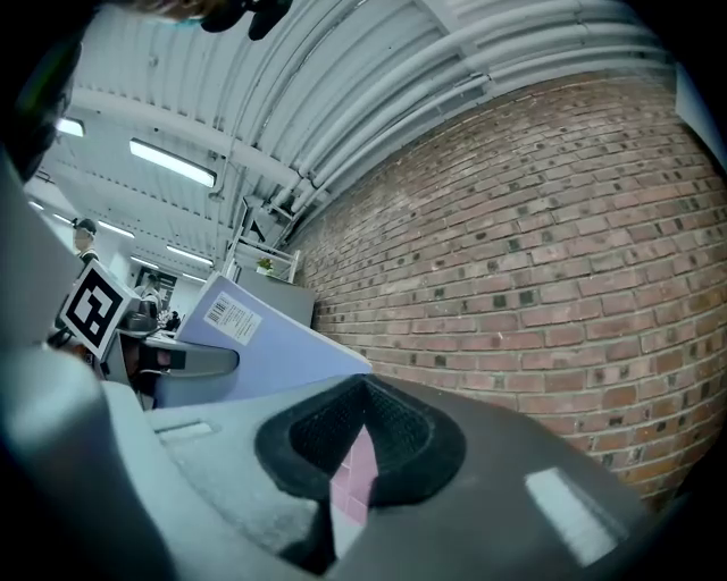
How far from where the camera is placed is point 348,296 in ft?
3.182

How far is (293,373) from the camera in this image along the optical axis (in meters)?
0.194

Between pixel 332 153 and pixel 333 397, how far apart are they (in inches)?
64.25

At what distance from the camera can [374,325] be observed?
0.770 meters

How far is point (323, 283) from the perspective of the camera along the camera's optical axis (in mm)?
1231

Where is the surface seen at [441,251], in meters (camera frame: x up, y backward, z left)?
(0.153, -0.630, -0.305)

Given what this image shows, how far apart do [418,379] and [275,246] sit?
266.2 centimetres

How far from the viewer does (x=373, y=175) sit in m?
1.202

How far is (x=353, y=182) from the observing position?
1415mm

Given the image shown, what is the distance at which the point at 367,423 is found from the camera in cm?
9.5

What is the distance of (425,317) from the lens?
0.605 metres

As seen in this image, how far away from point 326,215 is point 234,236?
201.0 centimetres

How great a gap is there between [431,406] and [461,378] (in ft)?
1.698

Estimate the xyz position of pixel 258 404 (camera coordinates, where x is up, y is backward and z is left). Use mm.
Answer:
(-52, -62, 47)

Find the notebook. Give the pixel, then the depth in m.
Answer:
[267,342], 0.192 m

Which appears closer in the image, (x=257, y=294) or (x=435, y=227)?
(x=435, y=227)

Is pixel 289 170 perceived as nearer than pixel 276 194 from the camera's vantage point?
Yes

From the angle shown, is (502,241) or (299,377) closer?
(299,377)
